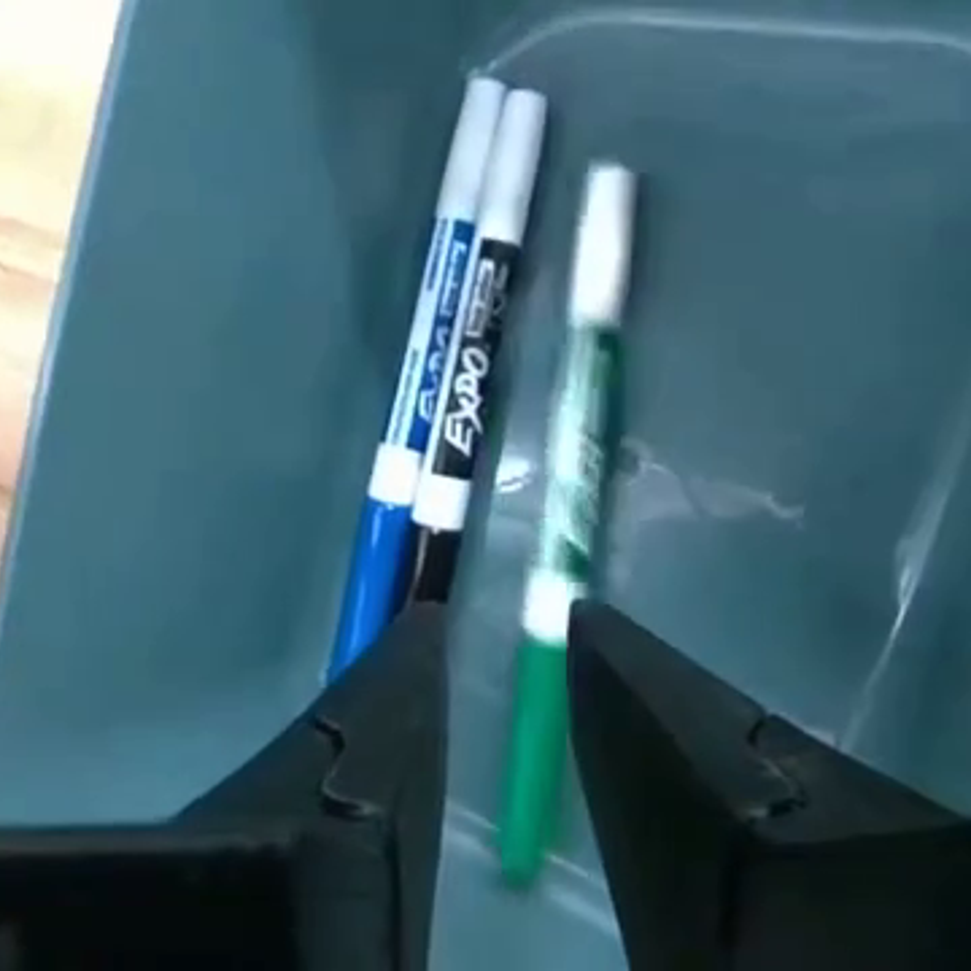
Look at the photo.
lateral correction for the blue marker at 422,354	left
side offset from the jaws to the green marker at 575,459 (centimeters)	right 2.0
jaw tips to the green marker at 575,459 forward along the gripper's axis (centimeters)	6.9
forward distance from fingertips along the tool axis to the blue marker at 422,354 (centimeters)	8.4
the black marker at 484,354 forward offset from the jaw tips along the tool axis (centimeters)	8.1
